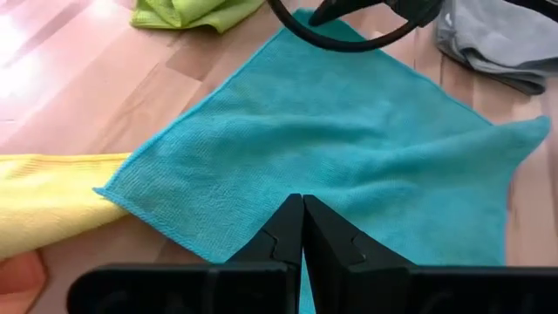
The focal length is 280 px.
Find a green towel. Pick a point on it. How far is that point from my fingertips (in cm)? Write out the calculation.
Where the fingertips would meet: at (307, 208), depth ≈ 11.0 cm
Green towel: at (173, 14), depth ≈ 26.6 cm
Forward = object depth − fingertip depth = 26.6 − 11.0 = 15.6 cm
Right of the fingertips ≈ -11.2 cm
Down from the fingertips ≈ -15.6 cm
Total distance = √(forward² + right² + down²) = √(15.6² + (-11.2)² + (-15.6)²) = 24.7 cm
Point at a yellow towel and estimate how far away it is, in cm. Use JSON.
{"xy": [53, 208], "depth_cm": 17.0}
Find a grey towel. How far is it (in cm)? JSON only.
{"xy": [497, 36], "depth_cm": 36.3}
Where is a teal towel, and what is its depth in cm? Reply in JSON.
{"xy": [326, 125], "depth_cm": 26.0}
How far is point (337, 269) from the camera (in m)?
0.062
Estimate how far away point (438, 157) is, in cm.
27.0
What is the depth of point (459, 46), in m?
0.333
